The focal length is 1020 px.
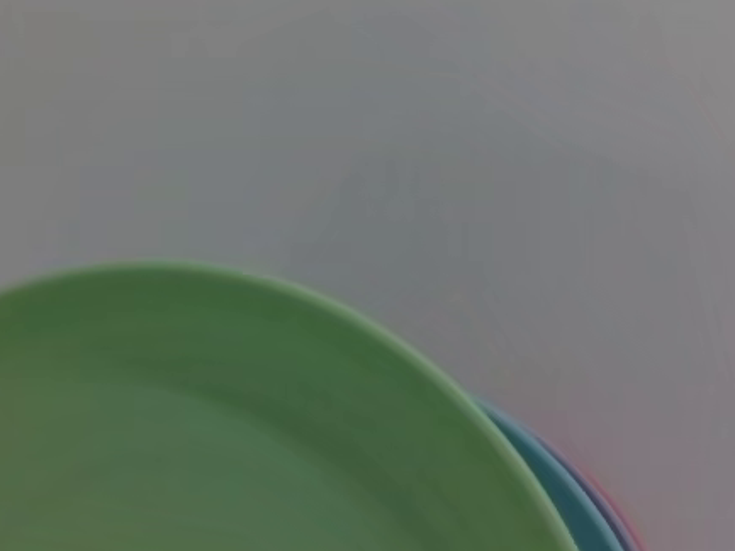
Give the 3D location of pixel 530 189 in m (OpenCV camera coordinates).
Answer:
(0.074, -0.039, 0.465)

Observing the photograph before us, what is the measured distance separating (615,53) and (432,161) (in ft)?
0.312

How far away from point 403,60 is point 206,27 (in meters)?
0.096

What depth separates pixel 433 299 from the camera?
469 millimetres

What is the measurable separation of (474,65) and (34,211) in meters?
0.223

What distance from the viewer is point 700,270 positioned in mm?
445

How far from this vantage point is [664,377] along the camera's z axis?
1.453ft

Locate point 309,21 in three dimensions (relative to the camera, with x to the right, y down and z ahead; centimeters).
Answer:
(-2.8, -12.2, 49.1)

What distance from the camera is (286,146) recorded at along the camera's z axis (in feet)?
1.603

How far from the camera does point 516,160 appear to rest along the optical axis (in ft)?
1.533

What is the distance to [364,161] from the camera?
0.487 metres

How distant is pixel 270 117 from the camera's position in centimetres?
48.9

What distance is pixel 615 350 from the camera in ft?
1.472

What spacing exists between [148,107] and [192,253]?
2.94 inches
